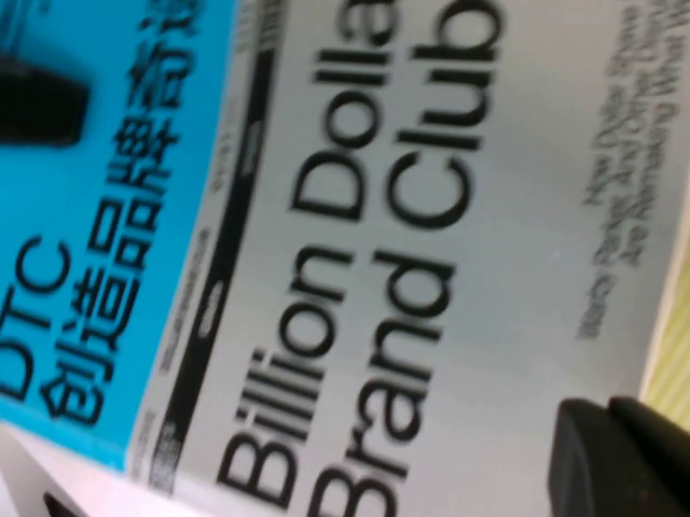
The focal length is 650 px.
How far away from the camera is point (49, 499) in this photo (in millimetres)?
414

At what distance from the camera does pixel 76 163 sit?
0.198 meters

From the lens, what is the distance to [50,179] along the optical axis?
0.200 metres

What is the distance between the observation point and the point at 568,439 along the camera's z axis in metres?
0.109

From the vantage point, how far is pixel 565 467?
0.110 m

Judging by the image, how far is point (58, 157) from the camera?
0.200 metres

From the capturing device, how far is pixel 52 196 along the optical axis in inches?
7.86

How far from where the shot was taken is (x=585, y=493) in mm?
93
